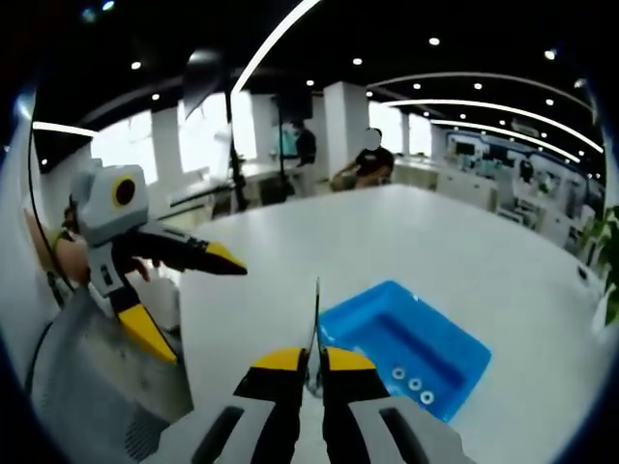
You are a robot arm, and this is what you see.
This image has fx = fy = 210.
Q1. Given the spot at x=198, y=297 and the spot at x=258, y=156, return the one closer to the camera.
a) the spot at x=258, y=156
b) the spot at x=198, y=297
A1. b

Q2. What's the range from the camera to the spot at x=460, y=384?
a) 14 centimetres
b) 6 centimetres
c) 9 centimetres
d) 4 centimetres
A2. a

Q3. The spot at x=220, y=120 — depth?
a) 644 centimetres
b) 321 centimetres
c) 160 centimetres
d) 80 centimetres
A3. b

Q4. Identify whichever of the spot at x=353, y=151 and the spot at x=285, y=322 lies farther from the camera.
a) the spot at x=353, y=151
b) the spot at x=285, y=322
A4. a

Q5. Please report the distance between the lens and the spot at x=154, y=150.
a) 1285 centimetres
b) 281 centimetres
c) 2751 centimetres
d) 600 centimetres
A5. b

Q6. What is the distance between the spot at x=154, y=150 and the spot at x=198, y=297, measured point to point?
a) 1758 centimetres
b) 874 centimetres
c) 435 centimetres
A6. c

